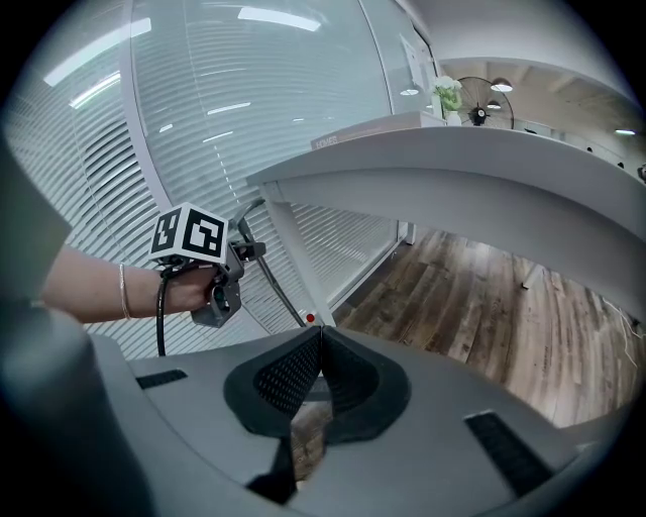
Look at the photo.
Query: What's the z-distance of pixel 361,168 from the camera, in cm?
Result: Looks like 10.8 cm.
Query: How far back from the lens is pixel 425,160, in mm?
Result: About 70 mm from the camera.
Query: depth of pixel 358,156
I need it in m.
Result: Its depth is about 0.103 m.
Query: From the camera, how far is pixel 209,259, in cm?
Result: It's roughly 16.5 cm from the lens.
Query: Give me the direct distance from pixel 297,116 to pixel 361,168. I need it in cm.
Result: It's about 46.8 cm.
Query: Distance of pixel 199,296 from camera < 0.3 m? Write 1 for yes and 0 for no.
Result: 1
